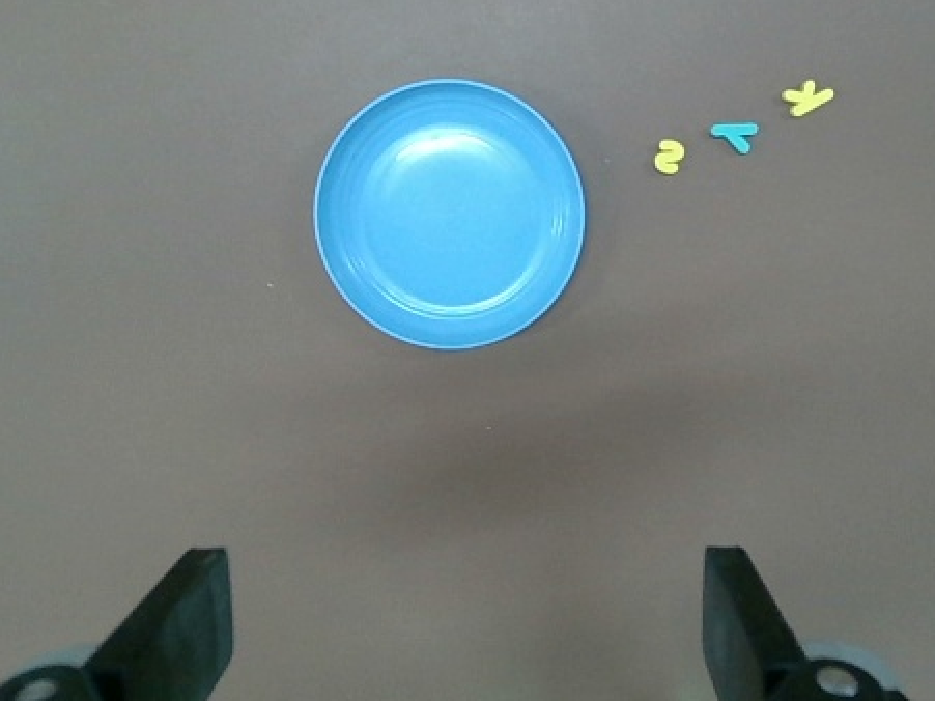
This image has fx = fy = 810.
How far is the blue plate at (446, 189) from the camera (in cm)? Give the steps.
Real span ≈ 19.8 cm
Edges: (448, 79), (448, 349)
Span in pixels = 349 - 79 = 270 px
Distance = focal length × real span / span in pixels = 810 × 19.8 / 270 = 59.4 cm
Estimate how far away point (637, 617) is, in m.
0.659
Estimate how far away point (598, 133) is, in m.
0.604
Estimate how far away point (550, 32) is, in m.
0.593
